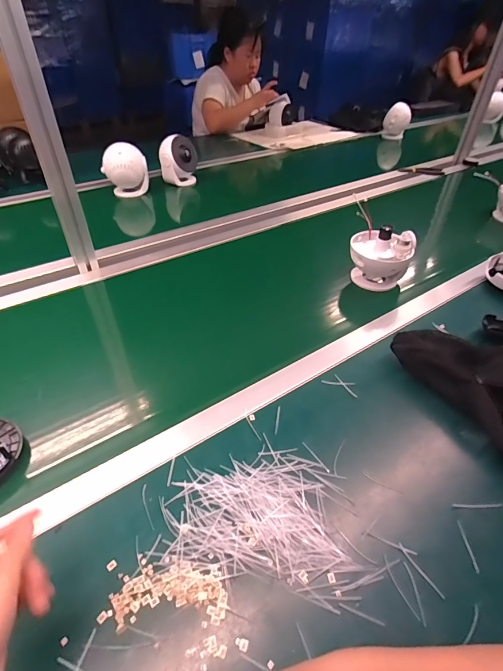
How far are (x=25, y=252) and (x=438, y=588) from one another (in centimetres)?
133.0

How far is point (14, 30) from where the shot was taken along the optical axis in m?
0.510

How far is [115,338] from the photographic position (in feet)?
2.839

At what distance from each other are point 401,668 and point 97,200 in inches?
47.05

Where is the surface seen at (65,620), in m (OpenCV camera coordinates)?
(-0.164, 0.250, 0.320)

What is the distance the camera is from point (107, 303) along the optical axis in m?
0.825

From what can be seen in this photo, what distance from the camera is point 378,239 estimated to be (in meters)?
0.701

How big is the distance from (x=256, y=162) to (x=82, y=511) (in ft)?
5.754

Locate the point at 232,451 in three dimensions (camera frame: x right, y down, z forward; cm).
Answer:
(-2.4, 14.3, 44.9)

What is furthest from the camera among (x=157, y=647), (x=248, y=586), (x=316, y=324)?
(x=316, y=324)

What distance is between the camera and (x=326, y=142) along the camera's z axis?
5.103 ft

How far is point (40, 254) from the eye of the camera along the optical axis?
1.189 m

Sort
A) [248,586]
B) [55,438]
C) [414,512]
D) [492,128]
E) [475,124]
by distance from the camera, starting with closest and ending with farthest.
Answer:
[248,586]
[414,512]
[55,438]
[475,124]
[492,128]

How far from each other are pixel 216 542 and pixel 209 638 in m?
0.076

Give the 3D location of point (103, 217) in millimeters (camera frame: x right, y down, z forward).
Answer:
(-453, -360, 1109)

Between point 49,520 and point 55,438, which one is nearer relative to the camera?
point 49,520

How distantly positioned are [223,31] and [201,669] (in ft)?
7.248

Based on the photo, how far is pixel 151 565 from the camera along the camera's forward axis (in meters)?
0.352

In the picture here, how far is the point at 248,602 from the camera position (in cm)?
33.3

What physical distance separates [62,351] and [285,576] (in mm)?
655

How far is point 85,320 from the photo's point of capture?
2.695ft

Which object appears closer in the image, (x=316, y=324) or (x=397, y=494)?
(x=397, y=494)

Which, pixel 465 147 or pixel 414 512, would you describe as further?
pixel 465 147
